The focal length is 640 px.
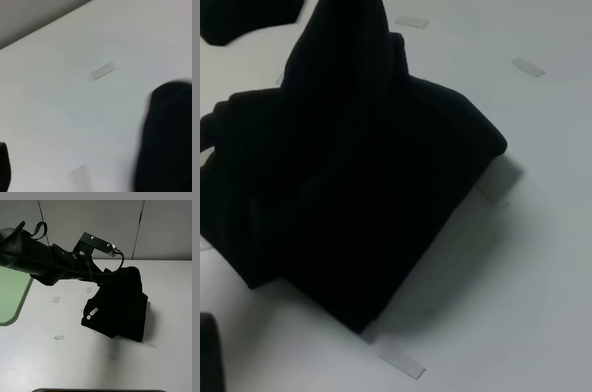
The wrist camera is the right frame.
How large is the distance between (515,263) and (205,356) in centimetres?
34.9

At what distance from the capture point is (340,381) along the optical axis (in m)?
0.405

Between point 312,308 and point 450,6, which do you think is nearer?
point 312,308

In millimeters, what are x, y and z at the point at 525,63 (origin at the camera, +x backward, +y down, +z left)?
(-582, -121, -118)

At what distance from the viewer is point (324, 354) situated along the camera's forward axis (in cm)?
41.8

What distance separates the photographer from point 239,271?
461 mm

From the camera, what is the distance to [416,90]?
0.491 meters

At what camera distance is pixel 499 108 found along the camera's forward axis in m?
0.547

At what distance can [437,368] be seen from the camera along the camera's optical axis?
1.318 feet

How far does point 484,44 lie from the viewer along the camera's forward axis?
0.607 meters

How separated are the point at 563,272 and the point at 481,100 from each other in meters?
0.188

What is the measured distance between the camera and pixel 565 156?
50.2cm

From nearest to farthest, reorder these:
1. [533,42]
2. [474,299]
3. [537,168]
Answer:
1. [474,299]
2. [537,168]
3. [533,42]

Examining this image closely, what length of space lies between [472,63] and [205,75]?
25.1 cm

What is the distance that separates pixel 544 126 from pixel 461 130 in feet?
0.301

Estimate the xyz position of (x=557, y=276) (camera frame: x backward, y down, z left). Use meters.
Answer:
(-0.432, 0.055, -0.110)

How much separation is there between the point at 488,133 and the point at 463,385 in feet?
0.601

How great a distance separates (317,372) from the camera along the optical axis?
0.411 metres

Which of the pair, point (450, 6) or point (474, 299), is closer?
point (474, 299)

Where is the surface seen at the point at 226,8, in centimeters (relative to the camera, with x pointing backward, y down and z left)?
(-32.6, -9.2, 8.3)

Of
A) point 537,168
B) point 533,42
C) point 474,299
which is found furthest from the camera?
point 533,42

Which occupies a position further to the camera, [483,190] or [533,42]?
[533,42]

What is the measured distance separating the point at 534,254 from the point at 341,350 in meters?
0.147
